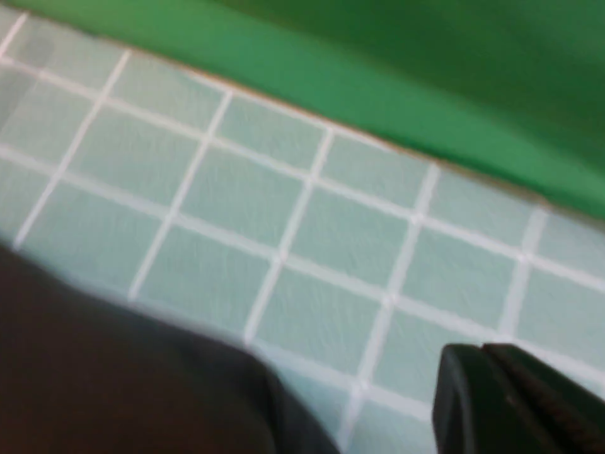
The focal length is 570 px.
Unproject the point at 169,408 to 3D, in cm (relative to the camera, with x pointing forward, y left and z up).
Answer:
(19.3, 4.5, -6.2)

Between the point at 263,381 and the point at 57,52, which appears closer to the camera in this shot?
the point at 263,381

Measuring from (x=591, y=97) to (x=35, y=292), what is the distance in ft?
0.720

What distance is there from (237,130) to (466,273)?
0.364 feet

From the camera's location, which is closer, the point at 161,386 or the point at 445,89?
the point at 161,386

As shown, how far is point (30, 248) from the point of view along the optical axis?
21.1cm

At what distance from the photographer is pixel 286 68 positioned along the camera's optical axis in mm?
245

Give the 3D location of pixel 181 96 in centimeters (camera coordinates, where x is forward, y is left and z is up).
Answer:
(24.4, 5.2, 5.6)

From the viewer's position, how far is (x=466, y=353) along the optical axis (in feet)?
0.346

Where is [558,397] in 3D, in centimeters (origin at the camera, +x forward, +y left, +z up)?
(9.2, -4.0, -2.7)

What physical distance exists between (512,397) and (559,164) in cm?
17.4

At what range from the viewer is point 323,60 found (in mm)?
243

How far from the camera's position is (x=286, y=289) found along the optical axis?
0.725ft

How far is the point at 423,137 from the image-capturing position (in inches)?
9.73

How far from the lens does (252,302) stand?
8.55 inches

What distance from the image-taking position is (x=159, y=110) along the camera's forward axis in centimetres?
24.0

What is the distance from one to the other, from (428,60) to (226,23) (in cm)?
8.6

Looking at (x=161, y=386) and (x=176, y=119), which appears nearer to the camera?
(x=161, y=386)

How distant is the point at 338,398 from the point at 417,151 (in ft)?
0.363

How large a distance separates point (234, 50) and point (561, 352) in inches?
7.07

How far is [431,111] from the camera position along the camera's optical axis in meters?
0.244
